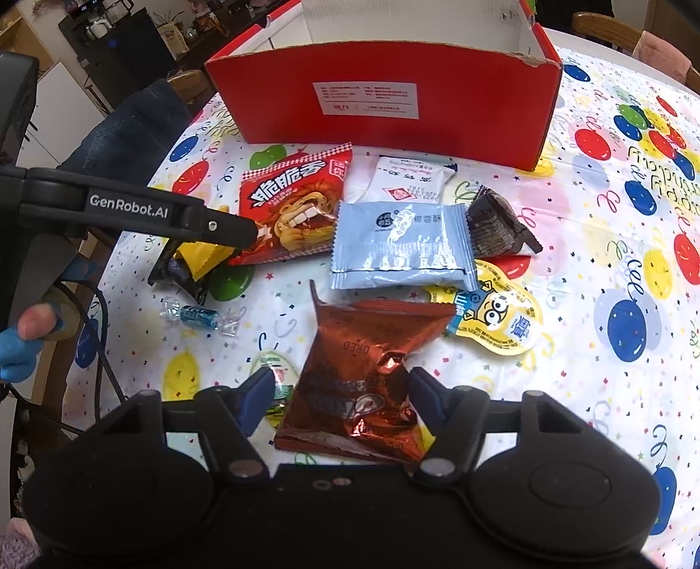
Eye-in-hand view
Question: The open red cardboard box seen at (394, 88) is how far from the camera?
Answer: About 20 cm

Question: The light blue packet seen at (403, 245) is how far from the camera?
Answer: About 19 cm

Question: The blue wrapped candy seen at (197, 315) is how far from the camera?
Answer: About 23 cm

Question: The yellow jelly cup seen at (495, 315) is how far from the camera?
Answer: About 18 cm

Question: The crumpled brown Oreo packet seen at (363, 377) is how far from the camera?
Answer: About 14 cm

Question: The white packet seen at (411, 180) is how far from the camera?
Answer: About 23 cm

